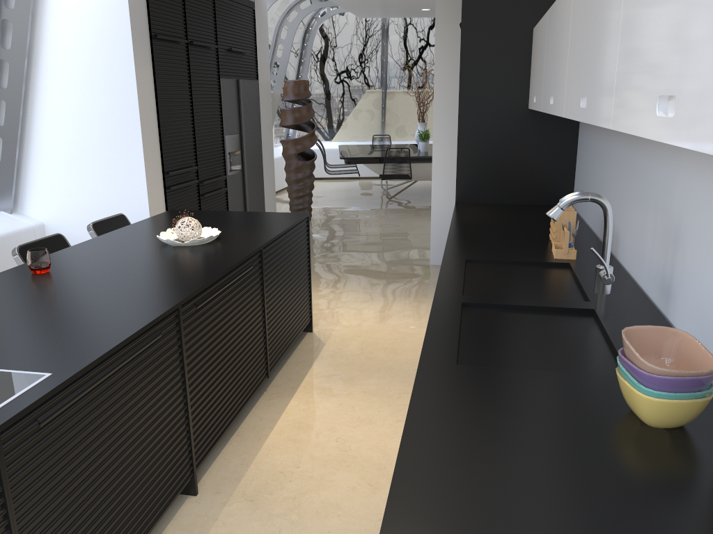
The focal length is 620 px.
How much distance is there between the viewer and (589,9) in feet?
6.44

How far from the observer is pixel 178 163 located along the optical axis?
5.30 meters

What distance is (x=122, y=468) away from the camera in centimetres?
203

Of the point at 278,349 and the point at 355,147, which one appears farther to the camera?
the point at 355,147

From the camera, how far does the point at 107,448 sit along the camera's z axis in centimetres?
194

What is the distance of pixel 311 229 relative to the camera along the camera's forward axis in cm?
778

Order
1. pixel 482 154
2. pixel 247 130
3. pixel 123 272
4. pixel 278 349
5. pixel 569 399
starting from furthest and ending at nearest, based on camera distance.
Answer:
1. pixel 247 130
2. pixel 482 154
3. pixel 278 349
4. pixel 123 272
5. pixel 569 399

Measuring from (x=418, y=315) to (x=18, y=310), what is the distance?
297 cm

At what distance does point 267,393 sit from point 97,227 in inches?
62.3

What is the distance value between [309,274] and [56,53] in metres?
2.62

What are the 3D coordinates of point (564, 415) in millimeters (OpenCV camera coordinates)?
(504, 360, 1497)

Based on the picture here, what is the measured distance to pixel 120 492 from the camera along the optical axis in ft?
6.64

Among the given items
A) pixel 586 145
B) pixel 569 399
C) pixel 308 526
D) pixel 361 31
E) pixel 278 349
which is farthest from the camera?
pixel 361 31

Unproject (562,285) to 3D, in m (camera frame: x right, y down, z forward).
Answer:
(0.86, 0.08, 2.58)

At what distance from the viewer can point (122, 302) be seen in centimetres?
237

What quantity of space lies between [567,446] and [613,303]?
1.08 meters

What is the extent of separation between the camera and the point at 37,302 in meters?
2.38

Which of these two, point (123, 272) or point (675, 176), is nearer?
point (675, 176)

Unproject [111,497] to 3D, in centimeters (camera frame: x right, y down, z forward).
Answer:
(-79, 74, 198)

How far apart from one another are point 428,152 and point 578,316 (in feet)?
25.3

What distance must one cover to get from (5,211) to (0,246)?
0.53m

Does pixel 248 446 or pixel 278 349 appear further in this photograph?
pixel 278 349

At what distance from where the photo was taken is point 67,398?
5.69ft
